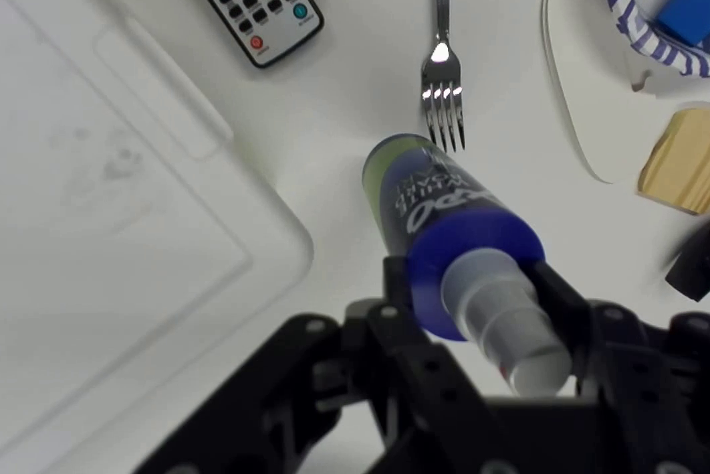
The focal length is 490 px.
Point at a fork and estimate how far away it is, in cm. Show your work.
Location: (440, 71)
Endpoints: (422, 73), (460, 71)
Size in pixels = √((460 − 422)² + (73 − 71)²) = 38 px
Actual size ≈ 2.5 cm
Distance = focal length × actual size ÷ size in pixels = 490 × 2.5 ÷ 38 = 32.2 cm
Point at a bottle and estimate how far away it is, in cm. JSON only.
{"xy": [448, 227], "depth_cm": 15.9}
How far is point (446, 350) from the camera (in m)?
0.102
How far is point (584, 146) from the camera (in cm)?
34.5
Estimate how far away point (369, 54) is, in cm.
30.8
